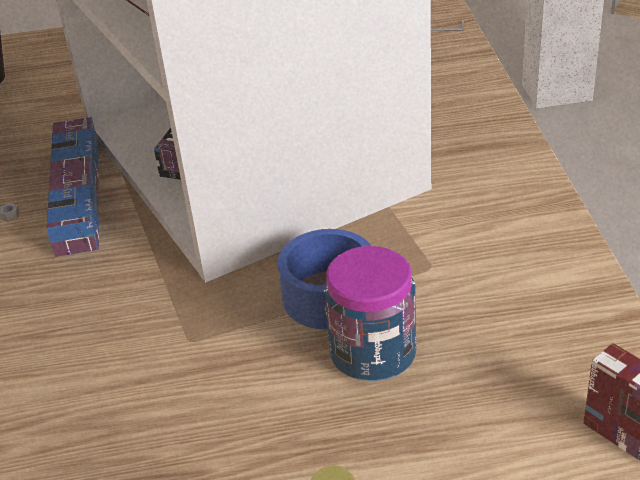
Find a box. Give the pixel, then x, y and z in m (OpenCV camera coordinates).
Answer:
(73,188), at (-0.267, -0.056, 1.100)

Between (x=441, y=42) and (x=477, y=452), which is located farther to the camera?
(x=441, y=42)

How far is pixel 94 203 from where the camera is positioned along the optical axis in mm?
1102

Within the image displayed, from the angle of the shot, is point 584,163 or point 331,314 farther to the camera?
point 584,163

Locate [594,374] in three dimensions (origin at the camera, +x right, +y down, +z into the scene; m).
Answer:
(0.218, 0.107, 0.804)

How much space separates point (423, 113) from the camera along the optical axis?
1.050 meters

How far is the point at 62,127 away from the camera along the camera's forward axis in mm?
1200

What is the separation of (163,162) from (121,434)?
36.3cm

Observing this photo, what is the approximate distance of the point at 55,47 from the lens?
4.746 ft

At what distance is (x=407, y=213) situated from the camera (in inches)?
42.77

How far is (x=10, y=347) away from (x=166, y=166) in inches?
10.94

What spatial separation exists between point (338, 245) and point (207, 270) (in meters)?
0.134

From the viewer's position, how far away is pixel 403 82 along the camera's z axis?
3.327 ft

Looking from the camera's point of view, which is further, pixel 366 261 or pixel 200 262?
pixel 200 262

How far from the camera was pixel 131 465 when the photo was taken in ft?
2.775

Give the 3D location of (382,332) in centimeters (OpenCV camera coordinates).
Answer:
(5.3, 7.8, 85.7)

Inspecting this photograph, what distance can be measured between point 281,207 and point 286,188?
0.022 metres

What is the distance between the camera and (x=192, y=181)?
0.947 meters
